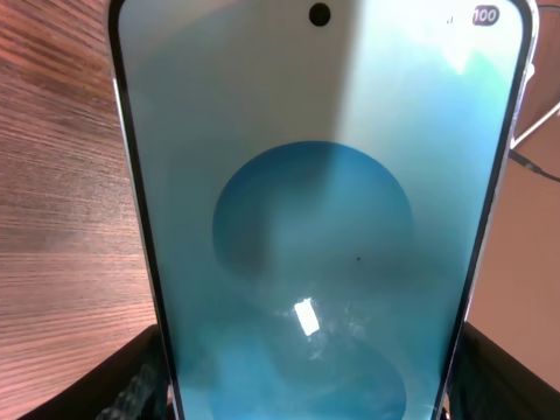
Compared to the spot at <415, 135>, how much farther from the lens is the spot at <74, 370>? I need it in millimetres. The spot at <74, 370> sits 197 mm further back.
Ranking the spot at <55, 132> and the spot at <468, 203> by distance from the camera, which comes out farther? I'd go with the spot at <55, 132>.
how far apart the spot at <36, 338> and the spot at <257, 218>
I need it in millimetres. ~202 mm
